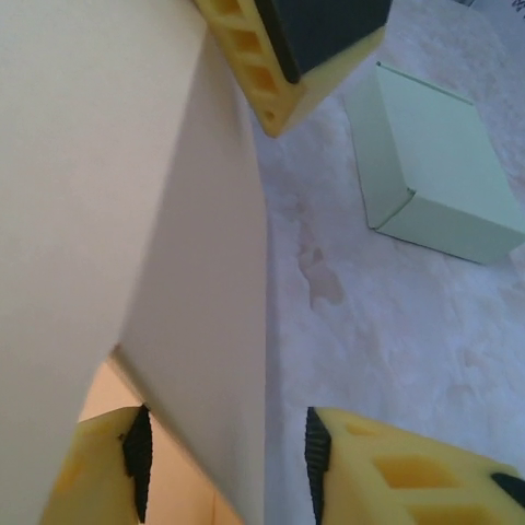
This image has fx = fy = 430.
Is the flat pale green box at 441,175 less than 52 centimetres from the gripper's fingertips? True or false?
True.
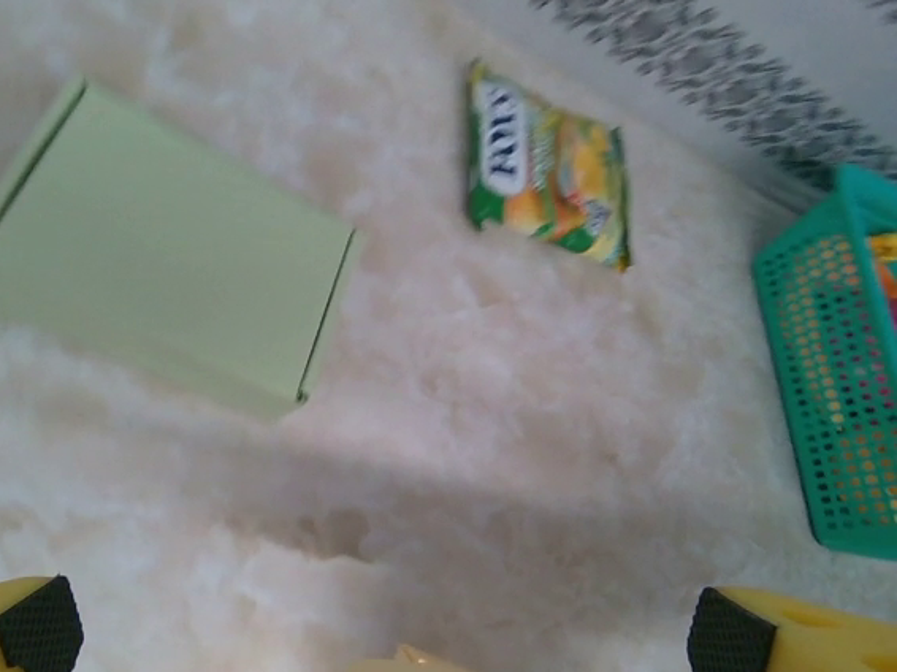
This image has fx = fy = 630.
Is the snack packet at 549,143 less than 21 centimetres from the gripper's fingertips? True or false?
False.
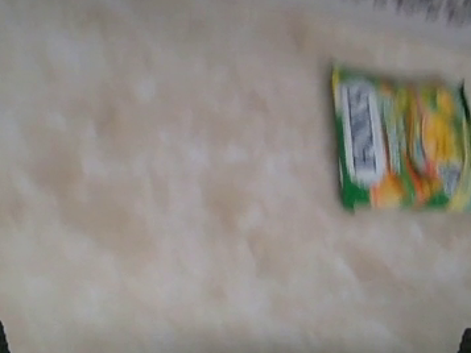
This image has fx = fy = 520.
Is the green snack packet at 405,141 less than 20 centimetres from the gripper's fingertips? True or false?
False.
